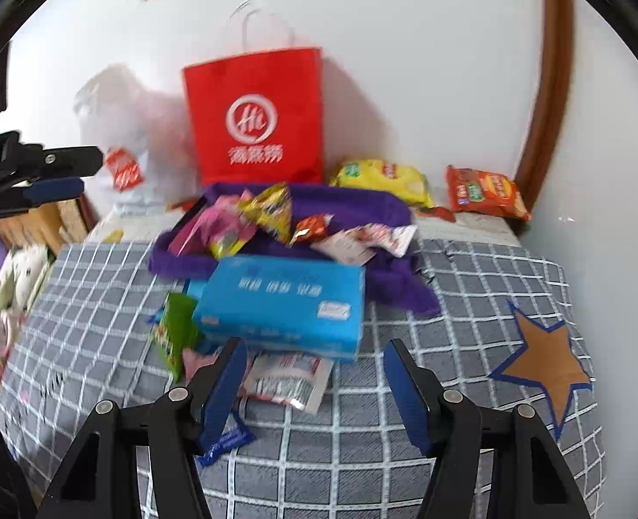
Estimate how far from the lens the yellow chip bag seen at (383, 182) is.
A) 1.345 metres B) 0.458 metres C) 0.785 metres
B
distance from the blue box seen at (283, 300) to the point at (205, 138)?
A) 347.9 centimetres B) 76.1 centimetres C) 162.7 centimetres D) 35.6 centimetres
D
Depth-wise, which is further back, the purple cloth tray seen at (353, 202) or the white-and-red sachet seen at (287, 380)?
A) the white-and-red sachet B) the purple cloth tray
B
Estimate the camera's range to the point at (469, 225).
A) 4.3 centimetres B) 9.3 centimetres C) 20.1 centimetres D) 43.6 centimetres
D
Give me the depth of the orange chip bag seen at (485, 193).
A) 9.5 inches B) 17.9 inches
B
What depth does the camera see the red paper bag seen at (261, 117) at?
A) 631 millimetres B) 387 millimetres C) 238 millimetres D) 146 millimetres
B
